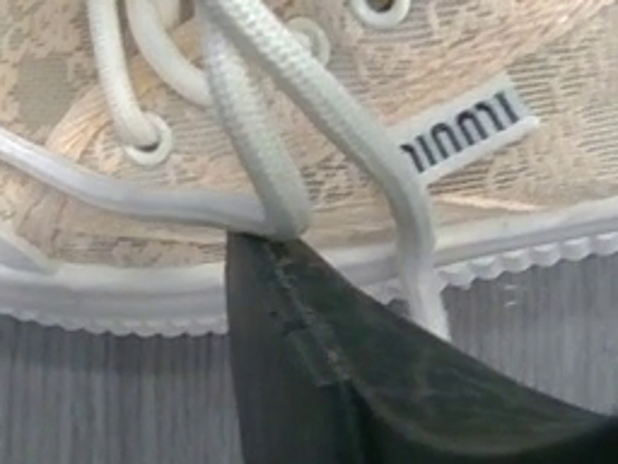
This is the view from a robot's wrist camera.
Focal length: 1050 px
Straight-line distance, the spot at pixel (143,402) to the spot at pixel (474,339)? Report lengths in inches. roughly 2.7 in
From where this photo was taken, how far away is the spot at pixel (563,279)? Report lengths in inches. roughly 8.2 in
Measure how far the spot at pixel (563,279) and the spot at pixel (95,274) are from each other. Report lengths in inches. roughly 3.4 in
So how far away from us is the spot at pixel (95,274) in this picture? Report lengths in inches. roughly 7.0 in
Distance of the spot at pixel (143,402) from the lens? Report lengths in inches. roughly 8.7 in
Checking: how far is the spot at pixel (585,247) from the spot at pixel (194,433)? Report lengths in inches. roughly 3.3 in
